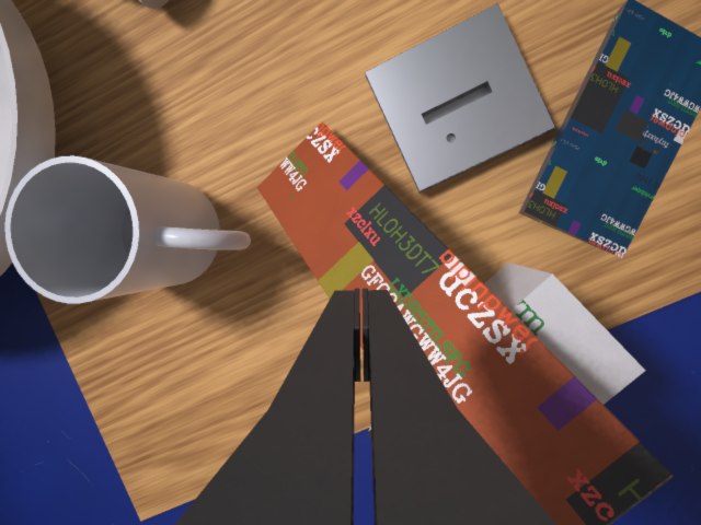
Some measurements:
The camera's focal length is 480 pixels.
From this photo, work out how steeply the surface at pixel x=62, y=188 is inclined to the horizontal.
90°.
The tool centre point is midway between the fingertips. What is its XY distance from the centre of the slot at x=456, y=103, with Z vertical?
10.4 cm.
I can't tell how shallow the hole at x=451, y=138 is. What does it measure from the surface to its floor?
0.5 cm.
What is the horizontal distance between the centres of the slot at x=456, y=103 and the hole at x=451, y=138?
2.0 cm.
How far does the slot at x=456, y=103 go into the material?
1.0 cm.
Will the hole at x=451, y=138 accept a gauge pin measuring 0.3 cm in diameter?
Yep.
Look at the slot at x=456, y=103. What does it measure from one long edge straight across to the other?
0.7 cm.
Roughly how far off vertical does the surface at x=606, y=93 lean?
76°.
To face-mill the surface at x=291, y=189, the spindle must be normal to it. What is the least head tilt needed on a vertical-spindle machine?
37°.
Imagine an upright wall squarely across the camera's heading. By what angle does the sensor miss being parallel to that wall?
81°.
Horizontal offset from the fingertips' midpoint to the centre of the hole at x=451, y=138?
8.5 cm.
